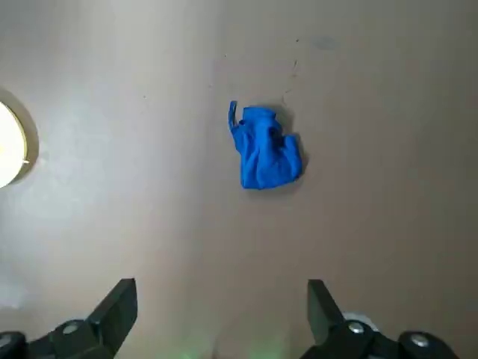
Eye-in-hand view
- How much lateral travel brings the tool tip in line with the blue cloth near (271, 162)?
- 6.0 cm right
- If the hand keeps moving straight where it points, how far until the fingertips are level with the blue cloth near (271, 162)?
- 33.9 cm
- Up or down, and how much, to bring the fingers in line with the blue cloth near (271, 162) in the wrist camera picture?
- 4.6 cm up
